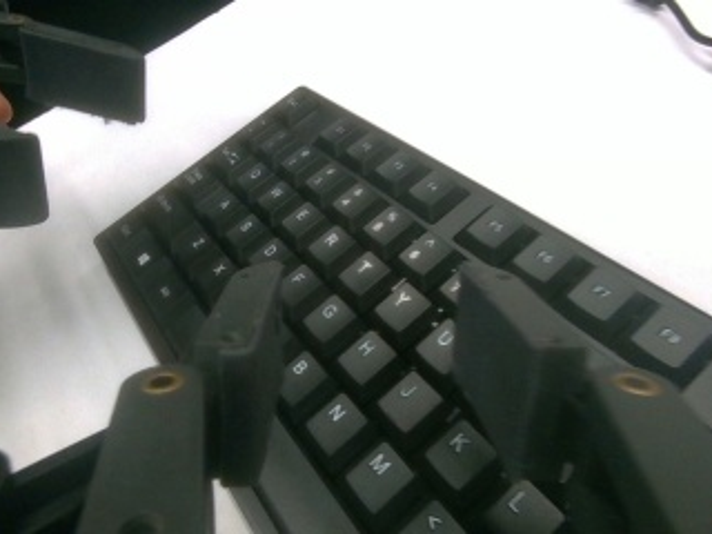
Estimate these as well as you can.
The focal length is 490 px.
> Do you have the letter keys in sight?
yes
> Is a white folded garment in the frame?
no
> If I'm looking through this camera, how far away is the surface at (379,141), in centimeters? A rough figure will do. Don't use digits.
twenty centimetres
